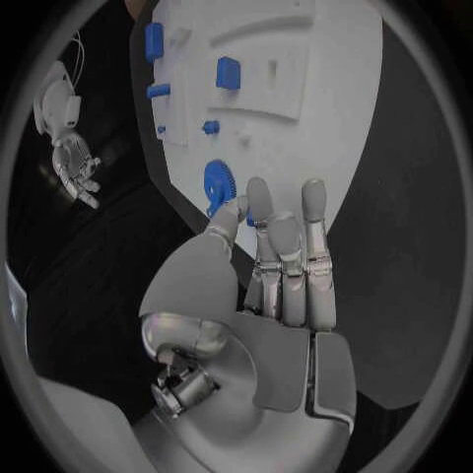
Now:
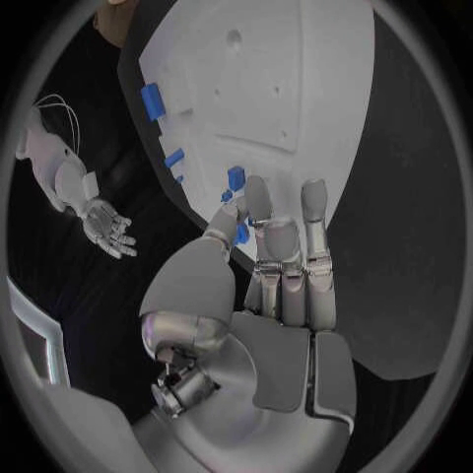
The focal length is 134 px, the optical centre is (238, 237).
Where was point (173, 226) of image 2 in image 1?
[152, 219]
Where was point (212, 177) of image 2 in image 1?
[196, 113]
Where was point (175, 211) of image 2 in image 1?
[157, 205]
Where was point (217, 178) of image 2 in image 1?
[202, 110]
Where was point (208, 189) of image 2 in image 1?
[189, 136]
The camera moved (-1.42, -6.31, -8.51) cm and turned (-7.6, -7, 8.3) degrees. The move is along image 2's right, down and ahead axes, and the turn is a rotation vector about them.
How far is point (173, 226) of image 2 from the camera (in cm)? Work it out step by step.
Same point in image 1: (152, 219)
Lens distortion: too large to triangulate
Estimated depth: about 95.1 cm
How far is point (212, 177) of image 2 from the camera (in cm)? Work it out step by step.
Same point in image 1: (196, 113)
Lens distortion: too large to triangulate
Estimated depth: about 21.9 cm
